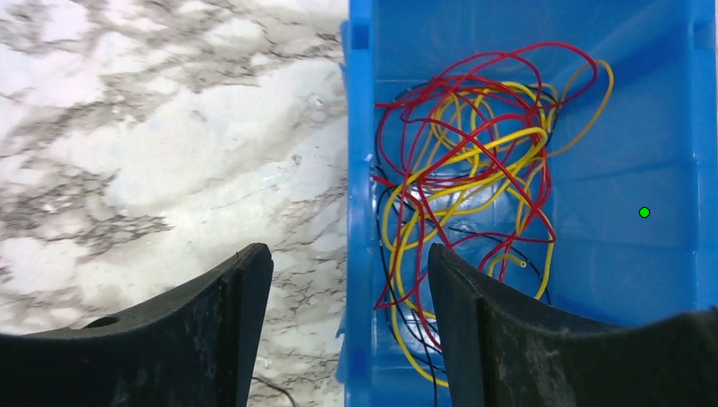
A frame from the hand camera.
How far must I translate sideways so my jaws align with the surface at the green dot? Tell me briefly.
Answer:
For the surface at the green dot: 139 millimeters right.
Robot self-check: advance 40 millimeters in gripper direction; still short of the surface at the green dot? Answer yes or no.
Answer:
no
